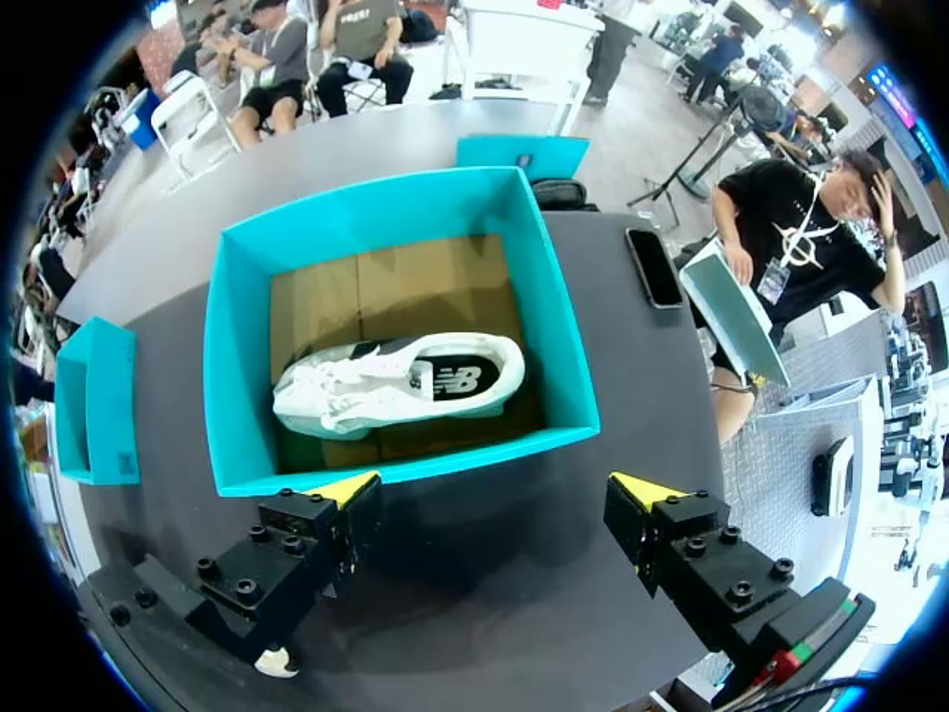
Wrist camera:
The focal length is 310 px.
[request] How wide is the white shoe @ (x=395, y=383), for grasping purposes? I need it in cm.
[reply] 7.8
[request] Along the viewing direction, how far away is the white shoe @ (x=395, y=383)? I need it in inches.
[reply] 10.9
